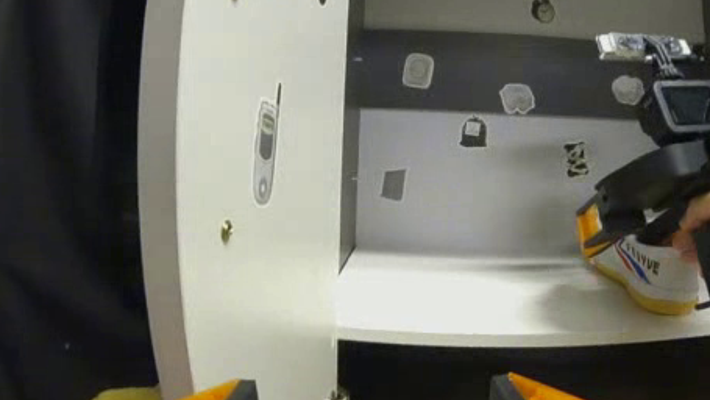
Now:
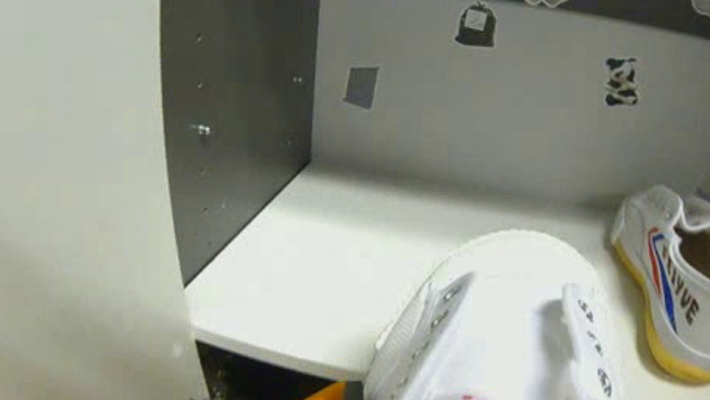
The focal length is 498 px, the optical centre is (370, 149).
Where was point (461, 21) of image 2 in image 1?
[462, 130]
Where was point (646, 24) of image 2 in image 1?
[589, 116]
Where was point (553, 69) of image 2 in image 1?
[529, 157]
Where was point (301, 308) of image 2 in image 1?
[405, 311]
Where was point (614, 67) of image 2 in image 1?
[569, 150]
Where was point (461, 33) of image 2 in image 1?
[463, 139]
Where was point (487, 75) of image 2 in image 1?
[483, 167]
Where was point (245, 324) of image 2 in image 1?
[373, 322]
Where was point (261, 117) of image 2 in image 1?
[342, 196]
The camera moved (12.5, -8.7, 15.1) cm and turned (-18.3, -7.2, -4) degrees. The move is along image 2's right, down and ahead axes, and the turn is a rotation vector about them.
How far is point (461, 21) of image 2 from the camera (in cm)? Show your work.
In image 1: (462, 130)
Lens distortion: too large to triangulate
Estimated depth ≈ 42.8 cm
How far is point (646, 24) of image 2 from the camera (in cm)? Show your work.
In image 1: (589, 116)
Lens distortion: too large to triangulate
Estimated depth ≈ 38.7 cm
